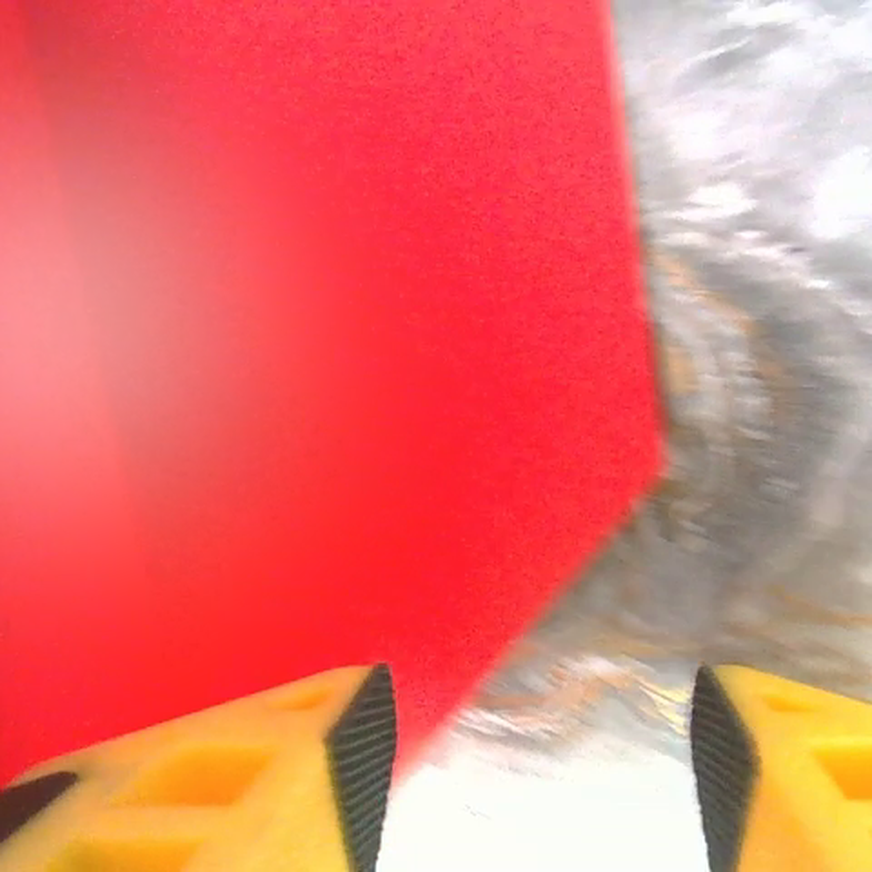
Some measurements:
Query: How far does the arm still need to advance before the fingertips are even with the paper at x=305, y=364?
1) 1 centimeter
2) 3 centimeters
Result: 2) 3 centimeters
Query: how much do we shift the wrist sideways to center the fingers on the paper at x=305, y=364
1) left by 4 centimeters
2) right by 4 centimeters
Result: 1) left by 4 centimeters
